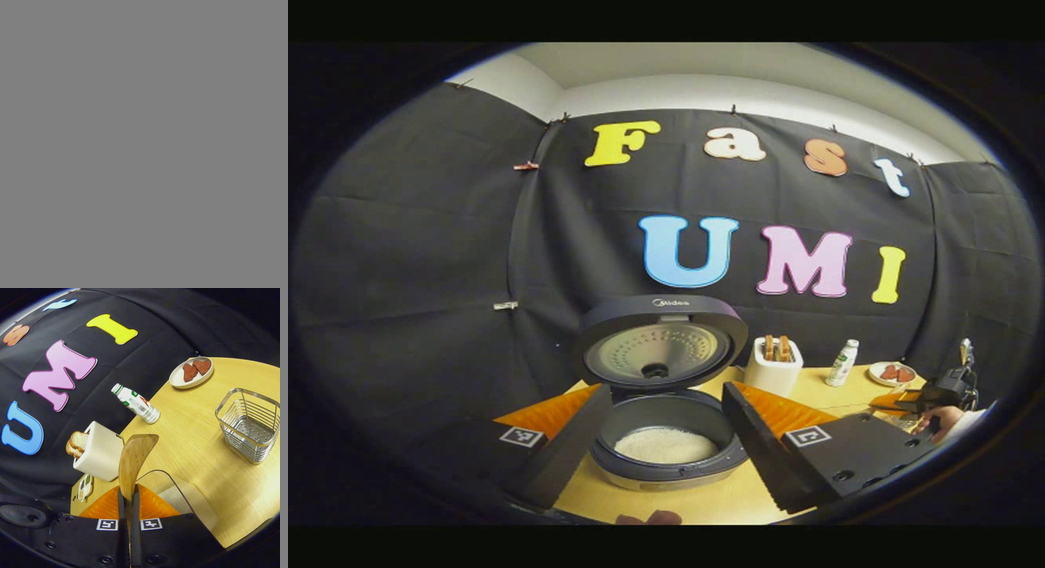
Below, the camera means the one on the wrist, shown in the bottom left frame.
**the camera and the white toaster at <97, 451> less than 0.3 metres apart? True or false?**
False.

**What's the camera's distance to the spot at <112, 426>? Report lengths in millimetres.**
Approx. 687 millimetres.

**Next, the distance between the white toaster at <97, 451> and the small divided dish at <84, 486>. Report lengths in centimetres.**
Approx. 33.8 centimetres.

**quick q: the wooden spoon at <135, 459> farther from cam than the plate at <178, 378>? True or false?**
False.

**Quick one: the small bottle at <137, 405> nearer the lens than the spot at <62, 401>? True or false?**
True.

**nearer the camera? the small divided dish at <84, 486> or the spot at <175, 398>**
The spot at <175, 398>.

